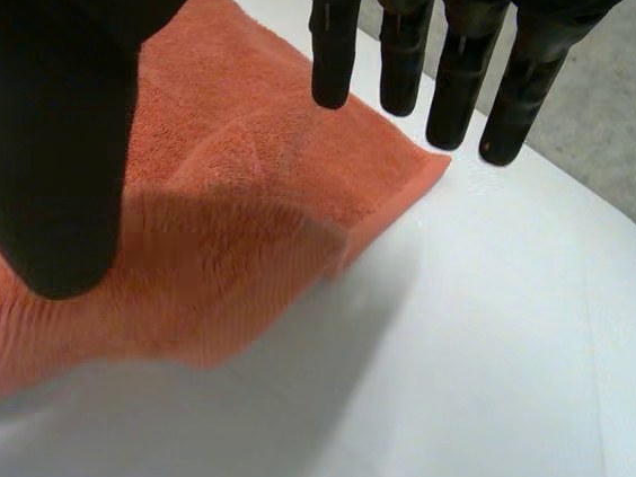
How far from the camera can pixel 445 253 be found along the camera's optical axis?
11.62 inches

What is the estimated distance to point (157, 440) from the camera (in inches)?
5.66

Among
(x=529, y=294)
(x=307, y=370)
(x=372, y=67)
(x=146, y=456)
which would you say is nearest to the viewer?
(x=146, y=456)

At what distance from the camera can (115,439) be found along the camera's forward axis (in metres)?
0.139

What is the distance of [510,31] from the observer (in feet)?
1.789

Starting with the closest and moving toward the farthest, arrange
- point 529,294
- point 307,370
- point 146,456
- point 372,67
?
1. point 146,456
2. point 307,370
3. point 529,294
4. point 372,67

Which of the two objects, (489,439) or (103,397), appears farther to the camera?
(489,439)

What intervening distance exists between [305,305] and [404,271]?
77 millimetres

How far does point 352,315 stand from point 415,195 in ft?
0.463

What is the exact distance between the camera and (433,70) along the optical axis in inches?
23.58

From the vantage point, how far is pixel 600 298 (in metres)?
0.366

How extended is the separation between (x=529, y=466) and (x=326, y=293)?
125mm

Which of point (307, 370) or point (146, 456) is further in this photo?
point (307, 370)

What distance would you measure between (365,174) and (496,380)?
157 millimetres

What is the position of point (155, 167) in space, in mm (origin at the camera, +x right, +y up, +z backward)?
(-80, 35, -219)

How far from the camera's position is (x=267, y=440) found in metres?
0.159

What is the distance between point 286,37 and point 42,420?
17.42 inches

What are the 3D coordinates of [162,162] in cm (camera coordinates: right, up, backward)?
(-7.8, 3.8, -22.4)

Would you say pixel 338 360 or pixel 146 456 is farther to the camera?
pixel 338 360

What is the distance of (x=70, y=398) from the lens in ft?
0.460

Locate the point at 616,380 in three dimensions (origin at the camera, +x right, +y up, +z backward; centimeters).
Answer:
(19.9, -9.5, -29.1)

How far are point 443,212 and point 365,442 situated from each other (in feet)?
0.665

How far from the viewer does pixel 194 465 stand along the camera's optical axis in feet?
0.471
